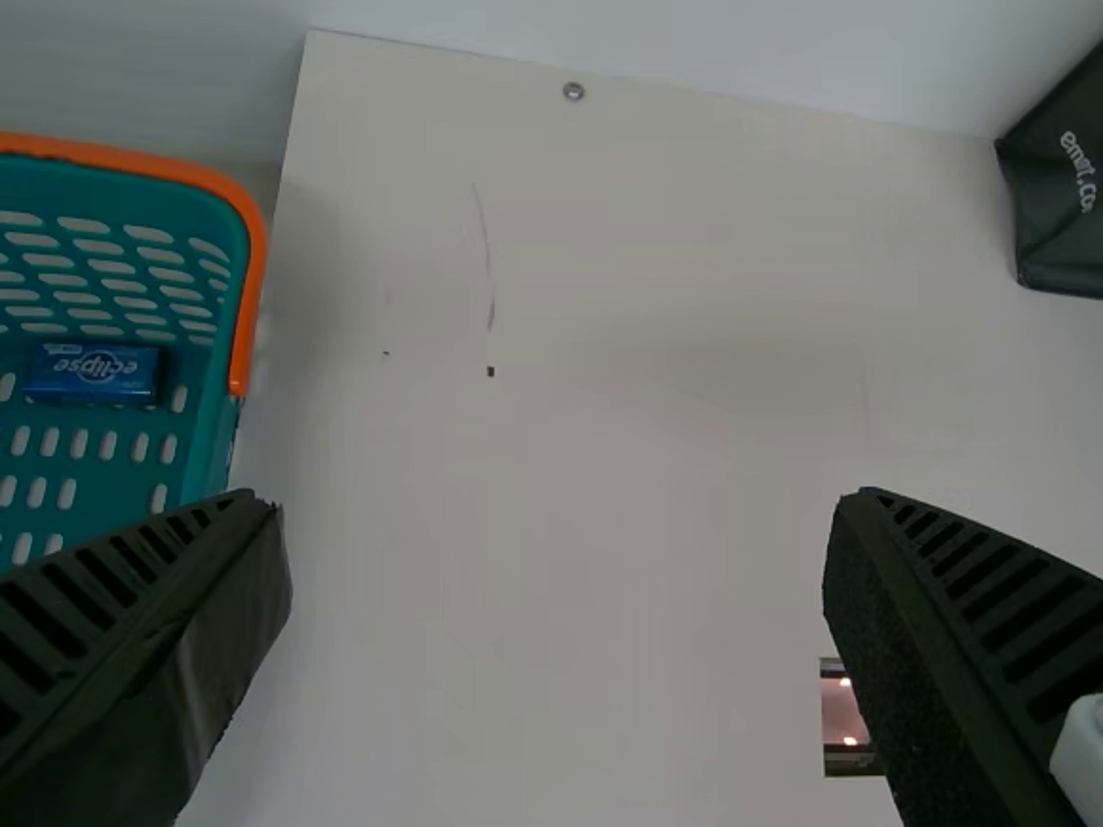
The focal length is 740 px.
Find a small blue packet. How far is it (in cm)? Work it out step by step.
Location: (90, 375)
Edges: (92, 403), (94, 342)
Size in pixels = sqrt((94 - 92)**2 + (403 - 342)**2) = 61 px
Real size ~ 4.2 cm
Distance = focal length * real size / size in pixels = 740 * 4.2 / 61 = 51.0 cm
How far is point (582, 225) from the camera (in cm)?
45.9
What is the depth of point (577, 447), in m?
0.414
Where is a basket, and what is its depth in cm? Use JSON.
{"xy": [213, 210], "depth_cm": 37.0}
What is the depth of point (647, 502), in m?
0.412
